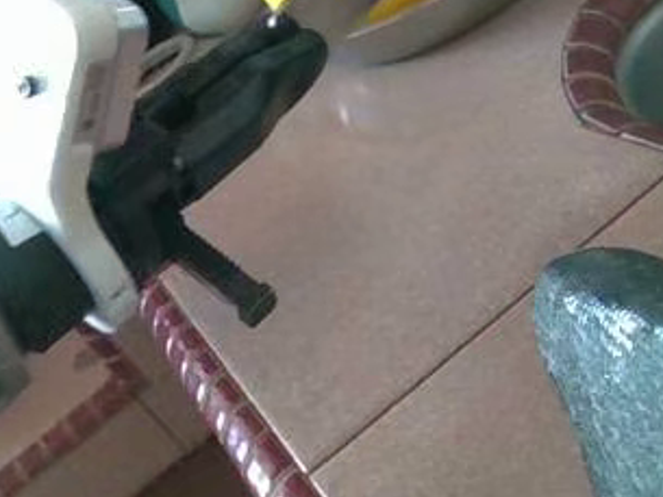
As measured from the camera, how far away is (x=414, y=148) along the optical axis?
0.334 meters

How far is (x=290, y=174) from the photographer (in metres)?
0.370

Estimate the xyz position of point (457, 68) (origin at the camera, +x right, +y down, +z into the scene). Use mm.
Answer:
(49, -73, 360)

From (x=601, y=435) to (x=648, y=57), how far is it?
0.903 ft

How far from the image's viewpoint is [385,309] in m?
0.276

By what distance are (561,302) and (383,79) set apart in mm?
298

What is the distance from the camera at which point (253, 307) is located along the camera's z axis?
0.939 feet

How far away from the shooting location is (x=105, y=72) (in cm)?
19.5

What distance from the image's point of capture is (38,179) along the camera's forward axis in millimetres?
210

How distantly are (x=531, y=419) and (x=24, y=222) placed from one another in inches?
5.38

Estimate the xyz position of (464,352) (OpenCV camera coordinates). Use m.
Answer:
(0.035, 0.028, 0.246)

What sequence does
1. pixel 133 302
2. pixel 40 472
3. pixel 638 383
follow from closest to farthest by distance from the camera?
1. pixel 638 383
2. pixel 133 302
3. pixel 40 472

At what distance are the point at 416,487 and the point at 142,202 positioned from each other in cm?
10.5

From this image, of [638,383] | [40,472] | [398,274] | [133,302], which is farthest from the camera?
[40,472]

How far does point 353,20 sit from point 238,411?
0.184 metres

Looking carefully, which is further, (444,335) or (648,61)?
(648,61)

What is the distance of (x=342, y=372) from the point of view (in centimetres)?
26.5

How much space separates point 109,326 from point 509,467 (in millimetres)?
112

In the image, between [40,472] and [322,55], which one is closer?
[322,55]

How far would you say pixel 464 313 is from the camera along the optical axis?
257mm

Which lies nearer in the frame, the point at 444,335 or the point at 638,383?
the point at 638,383

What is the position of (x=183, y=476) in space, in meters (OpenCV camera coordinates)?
(-0.094, 0.144, 0.546)

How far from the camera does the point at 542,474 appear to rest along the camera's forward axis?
208mm
